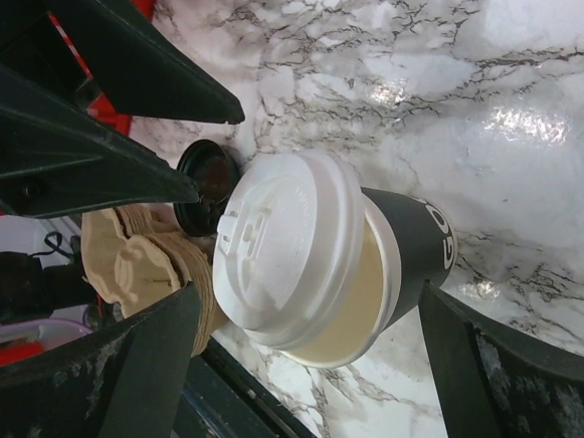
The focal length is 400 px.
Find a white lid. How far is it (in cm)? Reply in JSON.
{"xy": [292, 225], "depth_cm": 15.5}
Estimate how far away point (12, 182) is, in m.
0.16
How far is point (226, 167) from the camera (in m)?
0.36
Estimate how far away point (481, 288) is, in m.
0.23
